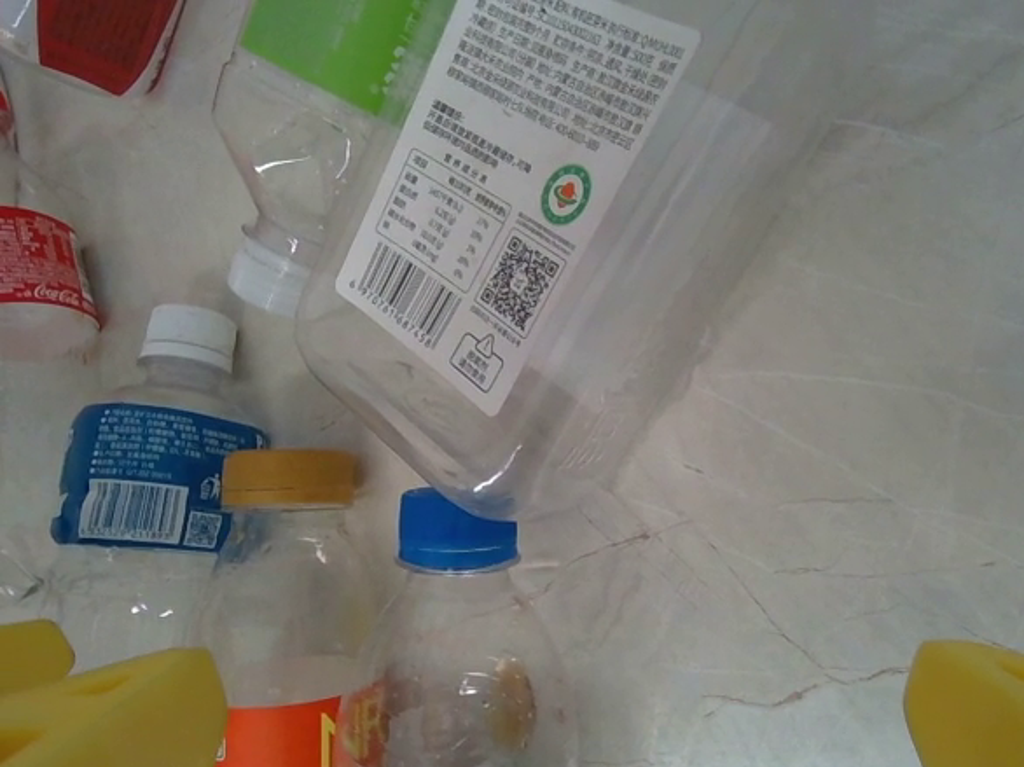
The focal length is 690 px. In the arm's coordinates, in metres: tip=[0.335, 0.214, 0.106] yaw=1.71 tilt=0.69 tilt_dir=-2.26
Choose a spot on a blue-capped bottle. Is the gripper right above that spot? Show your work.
Blue-capped bottle: at (456, 746)
Where the gripper would land: (742, 566)
Error right in the picture ≈ -0.064 m
Error up in the picture ≈ -0.046 m
Picture right, in the arm's axes = (cos(yaw), sin(yaw)) = (cos(1.71), sin(1.71)) = (-0.139, 0.990)
Picture up, in the arm's axes = (-sin(yaw), cos(yaw)) = (-0.990, -0.139)
Move = error right × picture right + error up × picture up = -0.064 × (-0.139, 0.990) + (-0.046) × (-0.990, -0.139) = (0.054, -0.057) m
Target = tip + move = (0.335, 0.214) + (0.054, -0.057) = (0.389, 0.157) m
Length of the move = √(0.054² + (-0.057)²) = 0.079 m
Lined up (within 0.02 m)? 0.079 ≥ 0.02, so no
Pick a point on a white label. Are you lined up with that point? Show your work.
White label: at (542, 96)
Where the gripper would land: (742, 566)
Error right in the picture ≈ -0.025 m
Error up in the picture ≈ 0.104 m
Picture right, in the arm's axes = (cos(yaw), sin(yaw)) = (cos(1.71), sin(1.71)) = (-0.139, 0.990)
Picture up, in the arm's axes = (-sin(yaw), cos(yaw)) = (-0.990, -0.139)
Move = error right × picture right + error up × picture up = -0.025 × (-0.139, 0.990) + 0.104 × (-0.990, -0.139) = (-0.099, -0.039) m
Target = tip + move = (0.335, 0.214) + (-0.099, -0.039) = (0.236, 0.175) m
Length of the move = √((-0.099)² + (-0.039)²) = 0.106 m
Lined up (within 0.02 m)? 0.106 ≥ 0.02, so no
